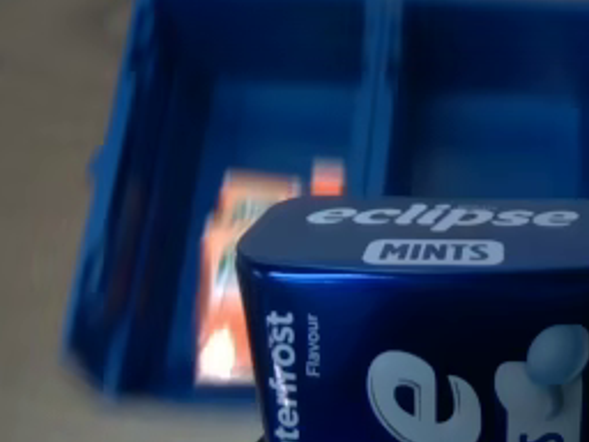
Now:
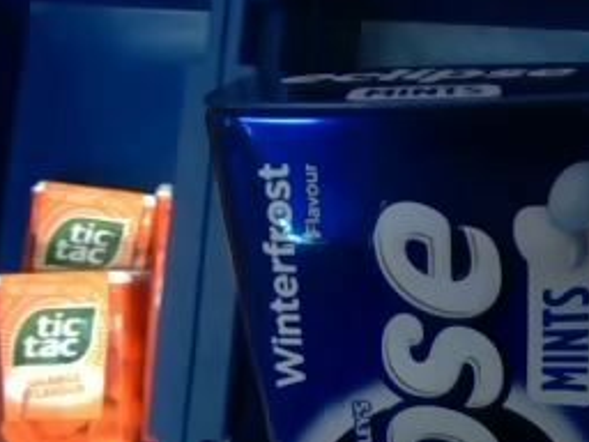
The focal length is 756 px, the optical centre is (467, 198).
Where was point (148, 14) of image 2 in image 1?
[287, 94]
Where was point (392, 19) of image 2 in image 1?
[439, 97]
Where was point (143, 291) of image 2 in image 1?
hidden
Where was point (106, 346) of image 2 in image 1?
hidden
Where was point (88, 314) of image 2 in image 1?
hidden
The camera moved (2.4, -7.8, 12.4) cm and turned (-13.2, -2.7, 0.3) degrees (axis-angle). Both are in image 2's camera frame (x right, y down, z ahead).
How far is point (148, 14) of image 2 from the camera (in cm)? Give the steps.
Same point in image 1: (287, 94)
Lens distortion: small
With the camera's turn undone = (287, 94) rotated by (13.2, 2.7, -0.3) degrees = (314, -90)
Disparity in x = 314 - 148 = 166 px
Pixels from centre = 314 - 467 = -153 px
Depth = (focal length × move right - pixels from centre × move ahead) / disparity = (756 × 2.4 - (-153) × 12.4) / 166 = (1814.4 - (-1897.2)) / 166 = 3711.6 / 166 = 22.4 cm
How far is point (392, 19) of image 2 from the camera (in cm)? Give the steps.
Same point in image 1: (439, 97)
Lens distortion: small
With the camera's turn undone = (439, 97) rotated by (13.2, 2.7, -0.3) degrees = (473, -89)
Disparity in y = -89 - 19 = -108 px
Pixels from centre = -89 - 198 = -287 px
Depth = (focal length × move down - pixels from centre × move ahead) / disparity = (756 × (-7.8) - (-287) × 12.4) / (-108) = (-5896.8 - (-3558.8)) / (-108) = -2338 / (-108) = 21.6 cm
